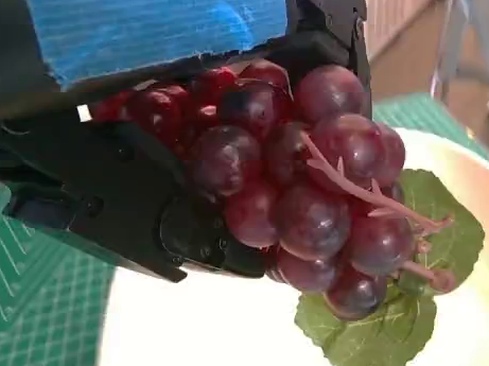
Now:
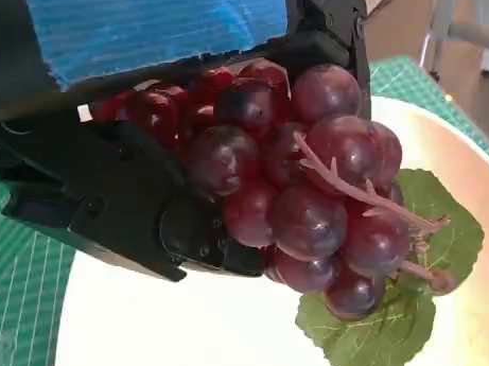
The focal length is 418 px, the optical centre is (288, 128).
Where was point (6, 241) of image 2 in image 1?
[34, 270]
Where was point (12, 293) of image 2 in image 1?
[41, 324]
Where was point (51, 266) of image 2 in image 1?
[79, 296]
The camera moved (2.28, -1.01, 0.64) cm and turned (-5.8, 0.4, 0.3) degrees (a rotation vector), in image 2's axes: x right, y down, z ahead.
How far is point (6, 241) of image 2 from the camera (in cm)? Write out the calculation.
Match in image 1: (34, 270)
Lens distortion: small
Corrected for the turn = (34, 270) rotated by (5.8, -0.4, -0.3) degrees = (38, 226)
Shift in x = 38 − 6 = 32 px
Pixels from centre = 38 − 288 = -250 px
Depth = (focal length × move right − pixels from centre × move ahead) ÷ shift = (418 × 2.28 − (-250) × 0.64) ÷ 32 = (953.04 − (-160)) ÷ 32 = 1113.04 ÷ 32 = 34.8 cm
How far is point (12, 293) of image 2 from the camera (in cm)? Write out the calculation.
Match in image 1: (41, 324)
Lens distortion: small
Corrected for the turn = (41, 324) rotated by (5.8, -0.4, -0.3) degrees = (48, 276)
Shift in x = 48 − 12 = 36 px
Pixels from centre = 48 − 288 = -240 px
Depth = (focal length × move right − pixels from centre × move ahead) ÷ shift = (418 × 2.28 − (-240) × 0.64) ÷ 36 = (953.04 − (-153.6)) ÷ 36 = 1106.64 ÷ 36 = 30.7 cm
